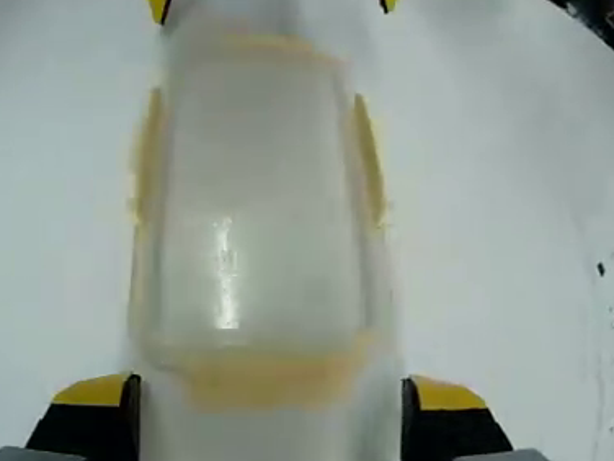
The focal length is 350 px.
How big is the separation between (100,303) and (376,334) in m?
0.124

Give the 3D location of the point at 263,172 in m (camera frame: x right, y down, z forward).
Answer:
(-0.021, -0.028, 0.166)

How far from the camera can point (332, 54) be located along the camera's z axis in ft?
0.680

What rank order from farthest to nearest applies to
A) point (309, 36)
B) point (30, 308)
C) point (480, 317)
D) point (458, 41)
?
point (458, 41), point (309, 36), point (480, 317), point (30, 308)

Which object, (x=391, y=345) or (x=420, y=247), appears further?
(x=420, y=247)

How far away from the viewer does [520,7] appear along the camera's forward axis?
0.356 meters

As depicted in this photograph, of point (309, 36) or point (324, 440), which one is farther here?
point (309, 36)

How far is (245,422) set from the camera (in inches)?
4.94

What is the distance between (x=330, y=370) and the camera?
140mm

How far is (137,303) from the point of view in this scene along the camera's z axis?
133 millimetres

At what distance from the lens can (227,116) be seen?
173 mm

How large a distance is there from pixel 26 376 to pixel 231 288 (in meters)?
0.108

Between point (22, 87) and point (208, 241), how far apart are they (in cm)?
17.1

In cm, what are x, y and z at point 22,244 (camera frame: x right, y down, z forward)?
(-13.8, 0.7, 12.7)

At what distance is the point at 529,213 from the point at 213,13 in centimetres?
25.7

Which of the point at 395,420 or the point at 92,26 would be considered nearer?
the point at 395,420

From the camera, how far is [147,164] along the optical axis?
0.155m

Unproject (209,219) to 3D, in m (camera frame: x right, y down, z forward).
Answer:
(-0.044, -0.005, 0.152)

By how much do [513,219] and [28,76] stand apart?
33.2 cm

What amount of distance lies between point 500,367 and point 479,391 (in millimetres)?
19

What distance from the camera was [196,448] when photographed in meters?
0.117

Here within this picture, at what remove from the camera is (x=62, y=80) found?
16.1cm

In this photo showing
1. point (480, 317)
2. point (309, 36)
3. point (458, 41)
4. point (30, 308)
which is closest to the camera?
point (30, 308)
